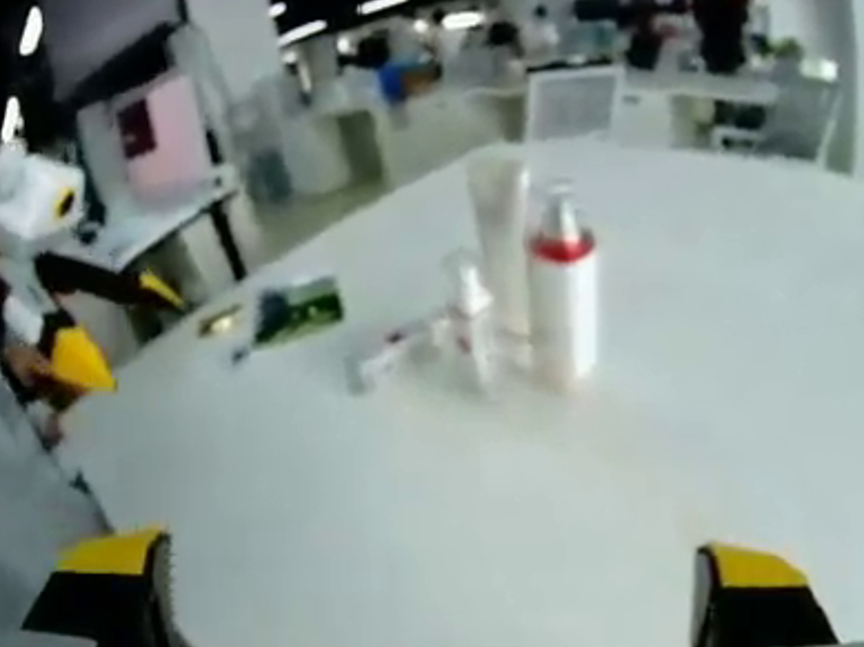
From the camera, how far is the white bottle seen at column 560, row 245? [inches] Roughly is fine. around 12 inches
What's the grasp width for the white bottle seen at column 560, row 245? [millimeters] around 49 millimeters
